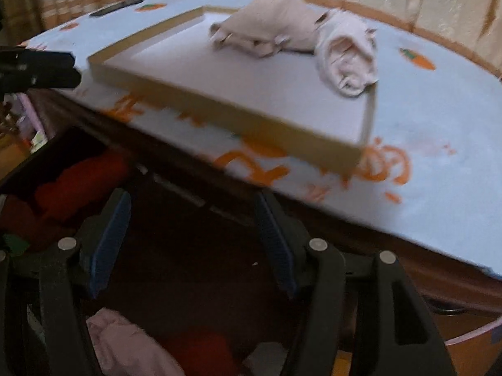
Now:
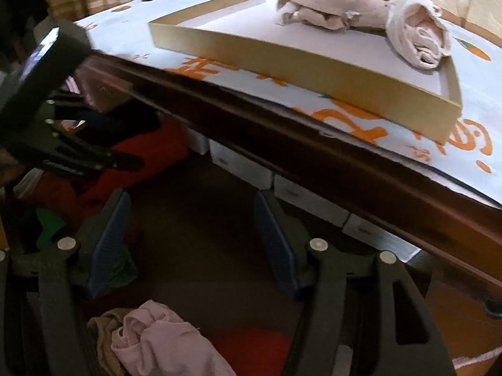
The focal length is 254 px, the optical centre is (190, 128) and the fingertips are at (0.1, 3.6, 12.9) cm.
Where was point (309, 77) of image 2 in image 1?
[224, 119]
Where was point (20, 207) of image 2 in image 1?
out of view
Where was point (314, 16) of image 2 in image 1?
[243, 42]
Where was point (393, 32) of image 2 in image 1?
[320, 58]
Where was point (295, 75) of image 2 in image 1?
[209, 118]
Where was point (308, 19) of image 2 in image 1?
[238, 45]
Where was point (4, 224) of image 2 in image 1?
out of view
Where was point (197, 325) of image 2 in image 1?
[142, 326]
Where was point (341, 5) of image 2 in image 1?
[271, 31]
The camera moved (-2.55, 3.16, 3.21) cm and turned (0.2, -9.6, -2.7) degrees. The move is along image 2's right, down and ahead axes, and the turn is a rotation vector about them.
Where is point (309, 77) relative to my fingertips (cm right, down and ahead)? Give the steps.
In image 1: (224, 119)
Lens distortion: too large to triangulate
Depth ≈ 16.0 cm
Right of the camera ≈ 8.3 cm
Down from the camera ≈ -3.6 cm
From the fingertips = (right, down, depth) - fingertips = (8.3, -3.6, 16.0) - (0.1, 3.6, 12.9) = (8.2, -7.2, 3.1) cm
If I closed now, would that point be between the fingertips? no
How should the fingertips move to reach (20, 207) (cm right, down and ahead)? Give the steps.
In image 1: out of view, so can't triangulate
Depth ≈ 23.6 cm
Right of the camera ≈ -19.8 cm
Down from the camera ≈ 9.2 cm
From the fingertips = (right, down, depth) - fingertips = (-19.8, 9.2, 23.6) - (0.1, 3.6, 12.9) = (-19.9, 5.6, 10.7) cm
If I closed now, would that point be between the fingertips? no
